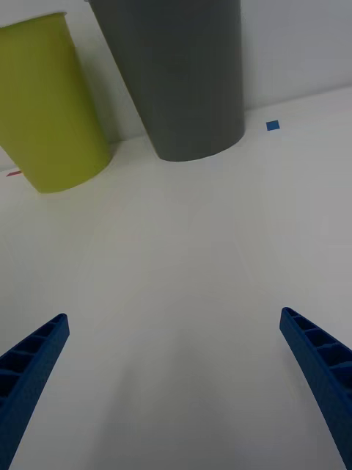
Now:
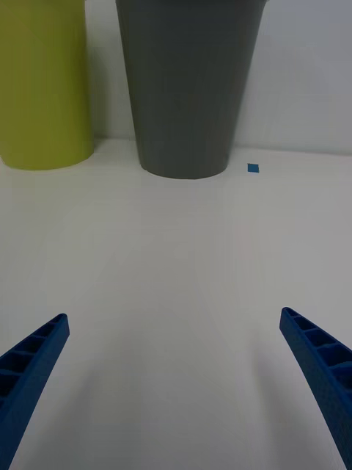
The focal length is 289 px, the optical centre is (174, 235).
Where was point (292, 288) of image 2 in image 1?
[332, 239]
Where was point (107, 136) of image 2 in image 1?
[122, 138]
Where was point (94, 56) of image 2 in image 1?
[89, 66]
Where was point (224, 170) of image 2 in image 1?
[242, 136]
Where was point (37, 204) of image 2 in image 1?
[69, 220]
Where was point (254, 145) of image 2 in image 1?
[270, 101]
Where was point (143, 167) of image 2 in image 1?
[161, 158]
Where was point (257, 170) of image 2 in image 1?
[276, 127]
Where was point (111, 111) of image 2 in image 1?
[119, 113]
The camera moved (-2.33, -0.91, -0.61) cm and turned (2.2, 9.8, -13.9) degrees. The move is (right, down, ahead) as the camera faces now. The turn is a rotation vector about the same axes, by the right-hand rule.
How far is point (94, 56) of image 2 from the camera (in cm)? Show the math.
In image 1: (89, 66)
Lens distortion: small
Corrected for the turn = (89, 66) rotated by (-2.2, -9.8, 13.9) degrees = (80, 50)
Shift in x = 80 − 94 = -14 px
Pixels from centre = 80 − 174 = -94 px
Depth = (focal length × move right − pixels from centre × move ahead) ÷ shift = (289 × (-2.33) − (-94) × (-0.61)) ÷ (-14) = (-673.37 − 57.34) ÷ (-14) = -730.71 ÷ (-14) = 52.2 cm
